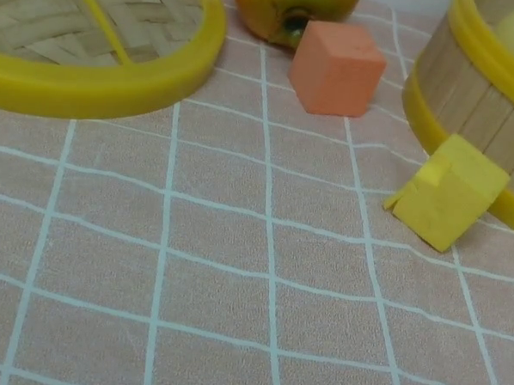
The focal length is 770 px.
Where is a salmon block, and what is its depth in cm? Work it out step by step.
Position in the image: (336, 70)
Edges: (319, 114), (354, 24)
Apparent size = √((354 - 319)² + (114 - 24)²) = 97 px
Actual size ≈ 5.1 cm
Distance = focal length × actual size / apparent size = 770 × 5.1 / 97 = 40.5 cm
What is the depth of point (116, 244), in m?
0.31
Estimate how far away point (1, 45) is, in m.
0.35
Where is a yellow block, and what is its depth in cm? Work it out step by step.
Position in the image: (458, 181)
Edges: (411, 229), (484, 156)
Apparent size = √((484 - 411)² + (229 - 156)²) = 103 px
Actual size ≈ 4.7 cm
Distance = focal length × actual size / apparent size = 770 × 4.7 / 103 = 35.1 cm
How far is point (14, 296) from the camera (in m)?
0.28
